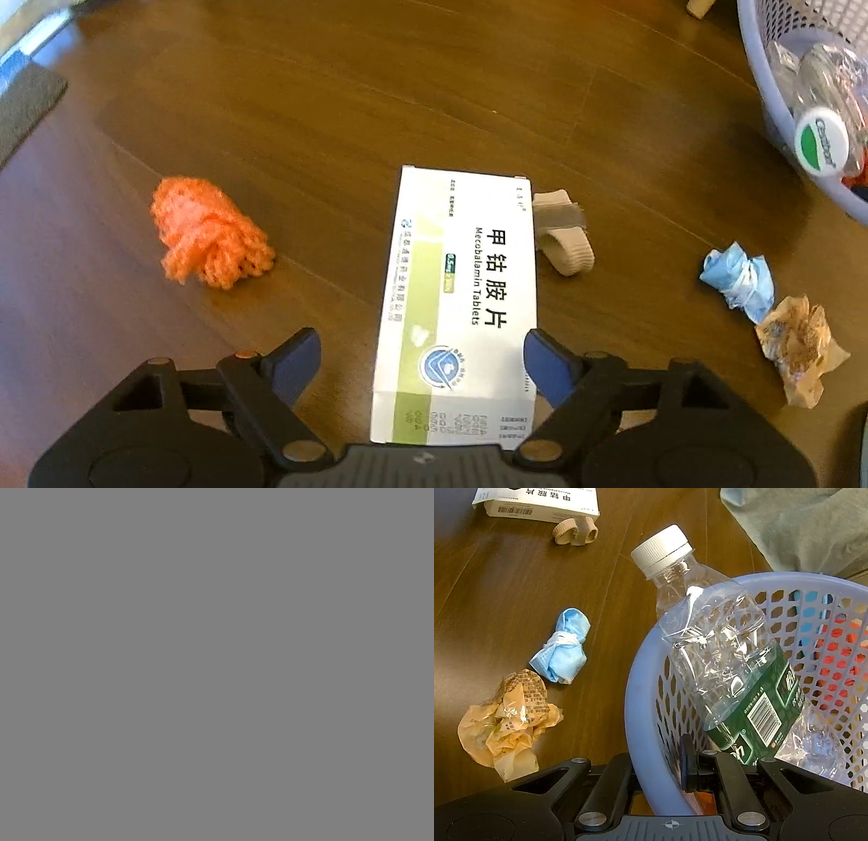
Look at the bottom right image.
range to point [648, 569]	11.7 centimeters
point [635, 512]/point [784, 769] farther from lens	Point [635, 512]
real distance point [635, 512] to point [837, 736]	36.0 centimeters
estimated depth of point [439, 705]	15.3 centimeters
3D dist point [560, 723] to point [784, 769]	17.3 centimeters
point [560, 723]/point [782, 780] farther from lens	Point [560, 723]
